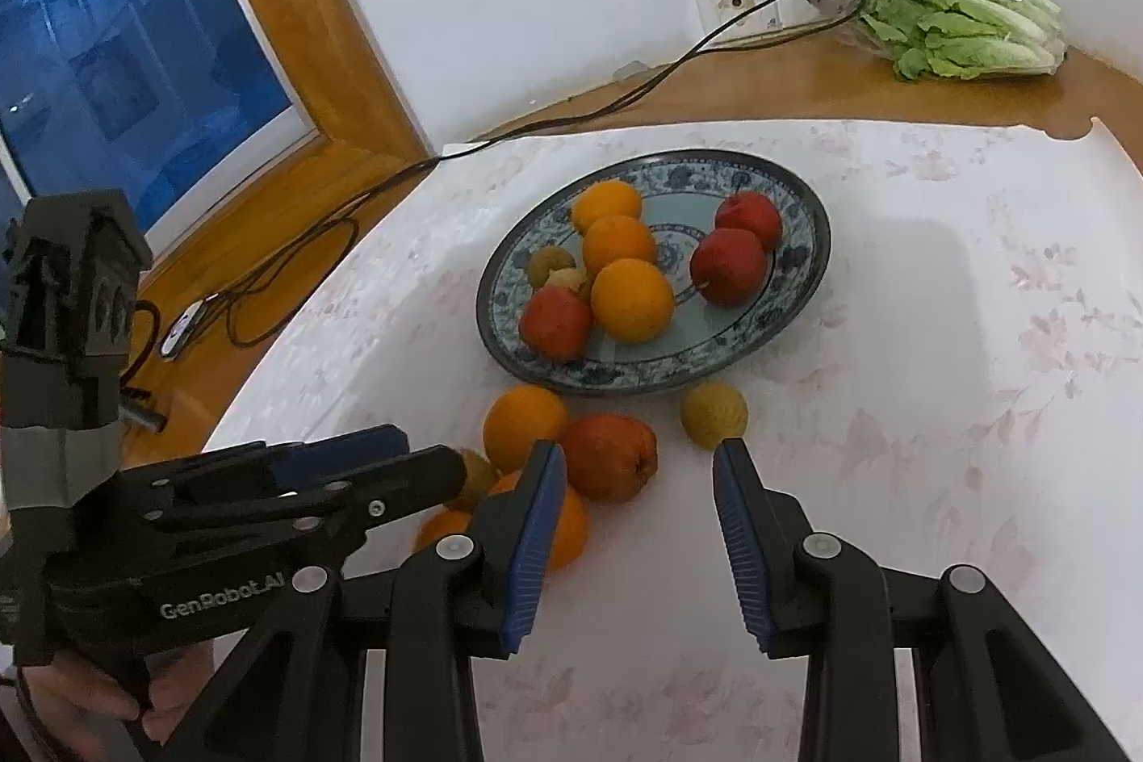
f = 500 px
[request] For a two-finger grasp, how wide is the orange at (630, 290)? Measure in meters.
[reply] about 0.033m
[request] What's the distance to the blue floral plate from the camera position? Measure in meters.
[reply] about 0.283m
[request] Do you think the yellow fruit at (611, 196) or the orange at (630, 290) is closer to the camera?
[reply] the orange
